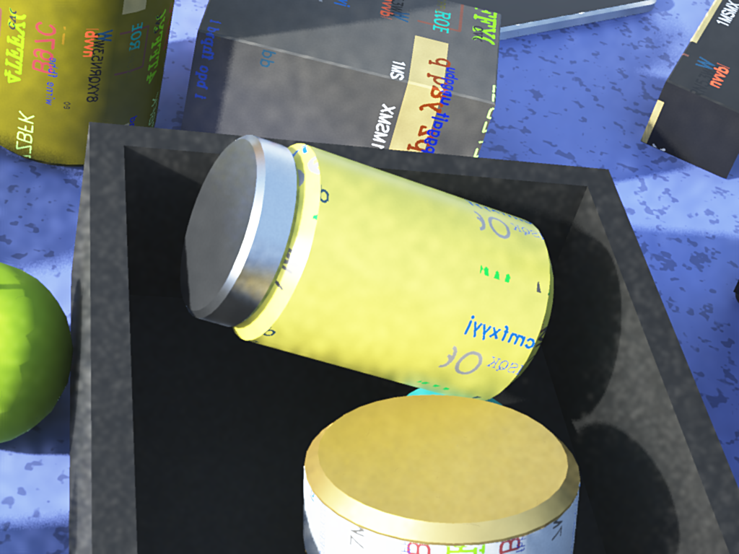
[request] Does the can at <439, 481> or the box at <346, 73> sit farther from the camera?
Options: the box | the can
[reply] the box
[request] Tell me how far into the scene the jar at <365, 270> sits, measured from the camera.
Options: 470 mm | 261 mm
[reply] 470 mm
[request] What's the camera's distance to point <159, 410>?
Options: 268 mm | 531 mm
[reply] 531 mm
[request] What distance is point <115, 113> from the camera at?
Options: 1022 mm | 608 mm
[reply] 608 mm
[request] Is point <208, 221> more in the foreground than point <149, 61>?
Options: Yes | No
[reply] Yes
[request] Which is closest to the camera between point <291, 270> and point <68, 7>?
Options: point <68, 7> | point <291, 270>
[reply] point <291, 270>
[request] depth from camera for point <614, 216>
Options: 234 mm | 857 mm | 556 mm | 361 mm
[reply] 556 mm
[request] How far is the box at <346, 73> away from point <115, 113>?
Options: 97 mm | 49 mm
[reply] 97 mm
